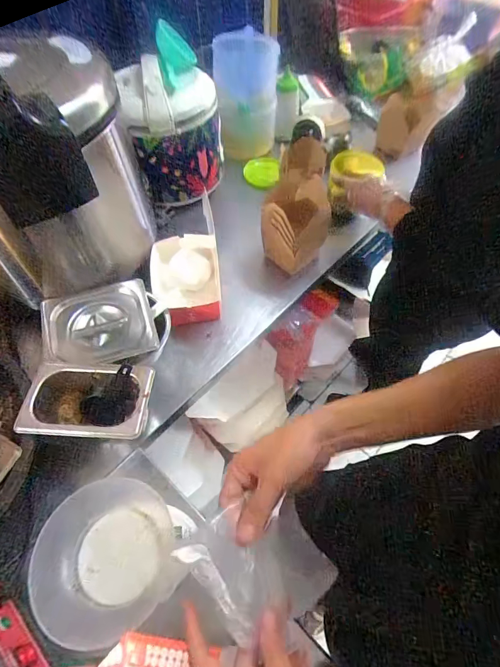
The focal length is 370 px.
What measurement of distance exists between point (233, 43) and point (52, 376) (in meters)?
0.79

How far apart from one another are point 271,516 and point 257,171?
81.2 cm

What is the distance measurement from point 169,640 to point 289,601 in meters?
0.16

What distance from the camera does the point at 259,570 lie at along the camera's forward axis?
34.1 cm

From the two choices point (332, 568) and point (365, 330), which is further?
point (365, 330)

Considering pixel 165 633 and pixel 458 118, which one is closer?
pixel 165 633

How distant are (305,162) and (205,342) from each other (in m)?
0.54

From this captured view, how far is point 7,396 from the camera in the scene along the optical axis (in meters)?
0.56

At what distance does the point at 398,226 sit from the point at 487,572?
56.3 centimetres

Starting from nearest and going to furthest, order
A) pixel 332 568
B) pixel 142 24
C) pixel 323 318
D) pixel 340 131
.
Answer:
pixel 332 568 → pixel 142 24 → pixel 340 131 → pixel 323 318

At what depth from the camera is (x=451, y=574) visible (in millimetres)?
369

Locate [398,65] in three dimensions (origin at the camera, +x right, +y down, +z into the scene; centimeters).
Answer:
(47.0, -84.8, 116.5)

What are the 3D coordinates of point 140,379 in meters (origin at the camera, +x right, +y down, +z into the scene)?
(-0.161, 0.067, 0.543)

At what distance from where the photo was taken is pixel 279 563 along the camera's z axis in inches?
13.90

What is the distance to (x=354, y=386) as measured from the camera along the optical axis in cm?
149.0

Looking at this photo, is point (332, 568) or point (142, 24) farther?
point (142, 24)

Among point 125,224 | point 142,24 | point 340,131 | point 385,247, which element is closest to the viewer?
point 125,224

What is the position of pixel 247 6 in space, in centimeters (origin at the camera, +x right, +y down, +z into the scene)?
(-0.4, -56.5, 63.6)

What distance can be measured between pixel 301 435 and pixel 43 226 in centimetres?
47.1

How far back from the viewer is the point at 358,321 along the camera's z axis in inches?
54.75

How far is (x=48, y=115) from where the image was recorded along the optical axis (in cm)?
41.1

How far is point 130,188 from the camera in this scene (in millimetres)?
661

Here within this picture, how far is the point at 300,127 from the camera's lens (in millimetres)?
898
